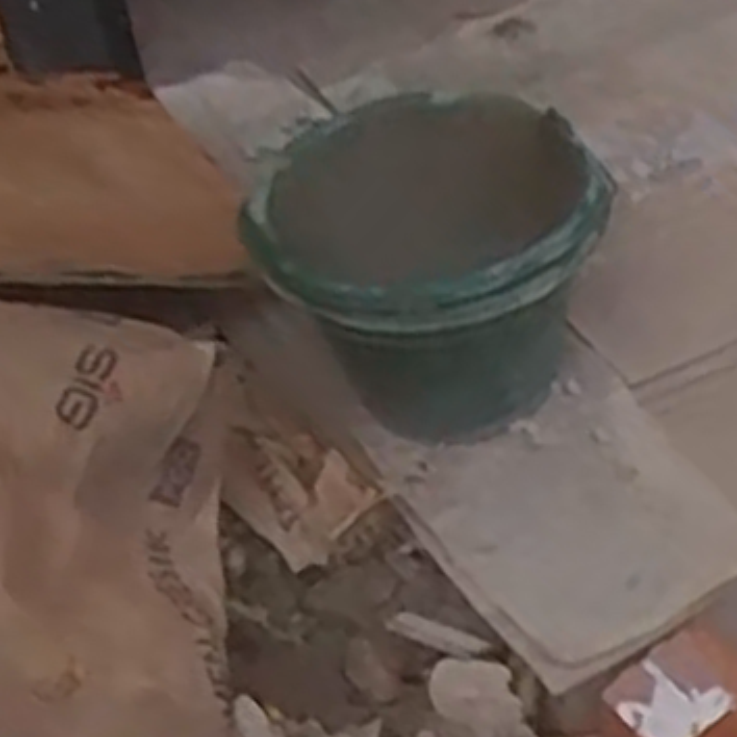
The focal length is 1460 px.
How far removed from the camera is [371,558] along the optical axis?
3.595 feet

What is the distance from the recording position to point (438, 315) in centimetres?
103.7

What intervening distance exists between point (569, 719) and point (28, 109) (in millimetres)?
849

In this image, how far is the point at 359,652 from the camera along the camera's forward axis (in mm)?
1012

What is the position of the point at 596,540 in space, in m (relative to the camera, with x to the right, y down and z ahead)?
(0.170, 0.128, 1.080)

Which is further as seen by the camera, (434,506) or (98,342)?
(434,506)

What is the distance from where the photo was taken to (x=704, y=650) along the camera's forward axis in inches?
39.80

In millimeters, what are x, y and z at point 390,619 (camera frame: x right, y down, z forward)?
(16, 181, 1057)

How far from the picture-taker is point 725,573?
1.034 m

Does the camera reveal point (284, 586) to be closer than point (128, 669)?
No

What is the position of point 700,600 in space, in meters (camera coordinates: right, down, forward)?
(0.236, 0.166, 1.024)

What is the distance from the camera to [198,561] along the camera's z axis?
938 millimetres

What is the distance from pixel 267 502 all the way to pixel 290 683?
0.147 meters

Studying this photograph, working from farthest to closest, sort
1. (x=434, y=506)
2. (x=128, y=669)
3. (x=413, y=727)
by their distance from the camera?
(x=434, y=506) → (x=413, y=727) → (x=128, y=669)

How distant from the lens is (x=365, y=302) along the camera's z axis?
1.033 meters

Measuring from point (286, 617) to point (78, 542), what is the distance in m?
0.215

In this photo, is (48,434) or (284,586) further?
(284,586)

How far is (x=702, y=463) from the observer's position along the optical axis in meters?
1.123

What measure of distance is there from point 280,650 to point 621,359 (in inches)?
16.07

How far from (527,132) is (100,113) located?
0.533 m

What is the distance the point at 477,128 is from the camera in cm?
119.8

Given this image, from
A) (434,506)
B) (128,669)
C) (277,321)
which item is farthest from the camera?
(277,321)
